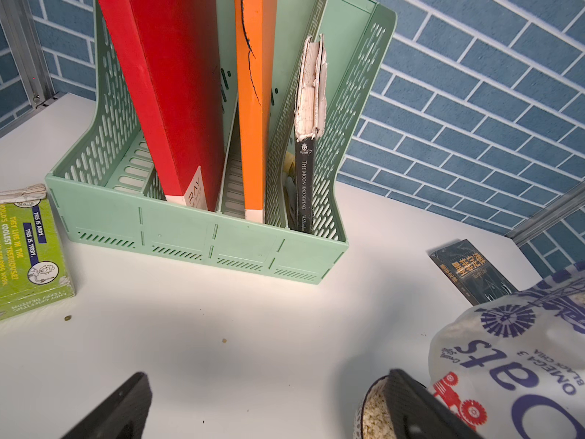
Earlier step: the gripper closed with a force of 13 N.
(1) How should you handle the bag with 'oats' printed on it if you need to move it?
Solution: Grip it gently and keep it upright so that it doesn't tear or spill.
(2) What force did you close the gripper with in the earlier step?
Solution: 13 N
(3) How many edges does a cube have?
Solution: Twelve edges
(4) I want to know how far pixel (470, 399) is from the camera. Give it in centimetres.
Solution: 16.6
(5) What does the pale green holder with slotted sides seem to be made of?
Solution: Plastic
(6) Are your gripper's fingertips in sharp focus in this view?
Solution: No, the dark fingertips at the bottom edge look blurry.
